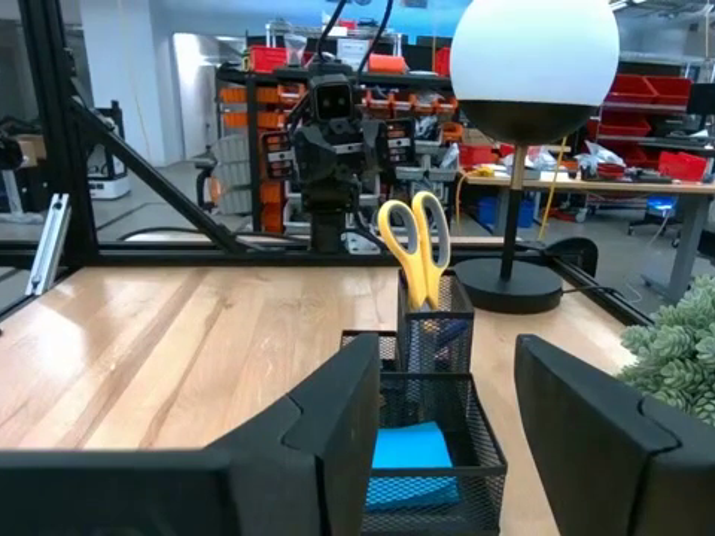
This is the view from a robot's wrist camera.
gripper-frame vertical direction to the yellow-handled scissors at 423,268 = down
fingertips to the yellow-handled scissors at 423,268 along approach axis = 27.3 cm
